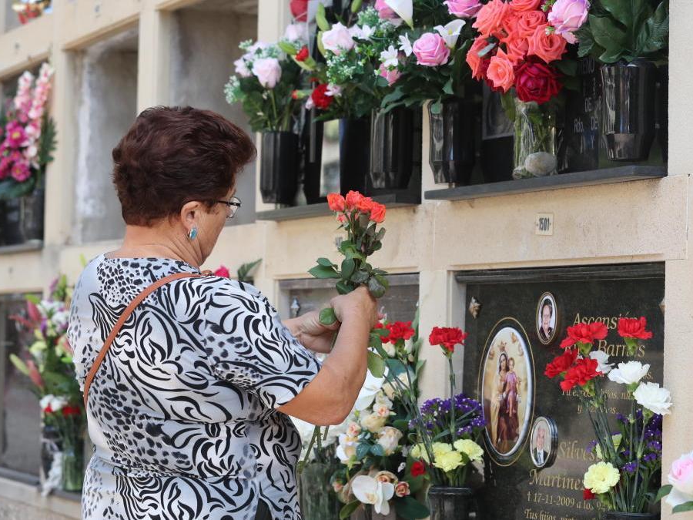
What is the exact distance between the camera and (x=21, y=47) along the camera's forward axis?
8.79 meters

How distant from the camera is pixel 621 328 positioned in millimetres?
3564

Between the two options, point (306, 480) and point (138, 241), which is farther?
point (306, 480)

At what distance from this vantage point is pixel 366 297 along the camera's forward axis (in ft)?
9.41

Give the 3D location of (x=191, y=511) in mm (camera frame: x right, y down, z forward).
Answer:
(-318, 514, 2684)

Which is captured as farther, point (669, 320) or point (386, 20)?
point (386, 20)

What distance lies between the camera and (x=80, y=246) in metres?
7.89

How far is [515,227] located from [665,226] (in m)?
0.70

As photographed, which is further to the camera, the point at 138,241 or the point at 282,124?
the point at 282,124

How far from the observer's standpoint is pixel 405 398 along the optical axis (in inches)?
182

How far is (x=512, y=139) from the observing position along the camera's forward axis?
14.6 feet

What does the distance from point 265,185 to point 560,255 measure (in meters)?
1.78

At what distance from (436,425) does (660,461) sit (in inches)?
37.6

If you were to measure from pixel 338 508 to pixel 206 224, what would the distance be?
91.2 inches

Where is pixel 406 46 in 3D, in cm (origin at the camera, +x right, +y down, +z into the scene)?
(20, -71, 433)

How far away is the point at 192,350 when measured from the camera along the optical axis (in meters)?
2.60

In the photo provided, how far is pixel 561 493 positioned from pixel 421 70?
1461 mm

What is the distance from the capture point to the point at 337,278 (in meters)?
3.07

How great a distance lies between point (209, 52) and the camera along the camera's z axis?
7224 mm

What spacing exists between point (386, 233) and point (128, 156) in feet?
7.97

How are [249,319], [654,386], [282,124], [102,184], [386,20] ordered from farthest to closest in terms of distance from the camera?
[102,184]
[282,124]
[386,20]
[654,386]
[249,319]

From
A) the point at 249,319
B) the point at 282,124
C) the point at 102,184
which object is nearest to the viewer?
the point at 249,319

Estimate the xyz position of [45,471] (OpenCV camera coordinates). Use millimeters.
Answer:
(-1796, 1257, 7809)
